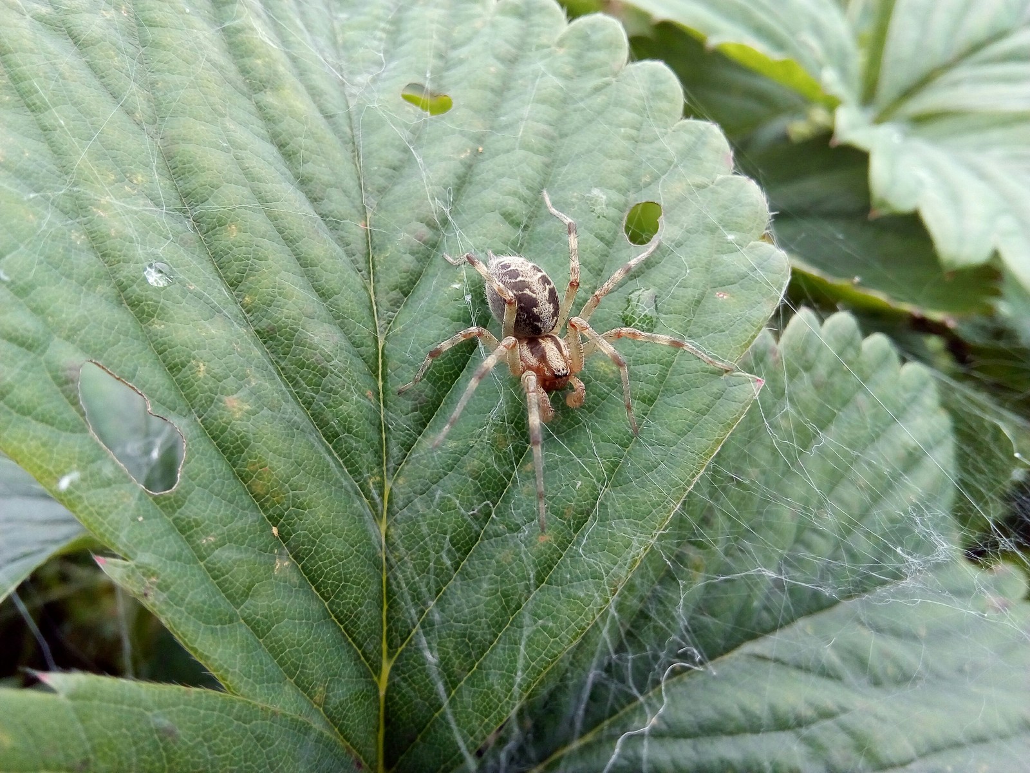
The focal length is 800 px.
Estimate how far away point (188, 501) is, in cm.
5.3
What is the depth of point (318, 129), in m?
0.063
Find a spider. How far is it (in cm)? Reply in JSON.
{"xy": [545, 339], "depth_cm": 7.5}
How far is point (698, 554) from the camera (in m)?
0.066
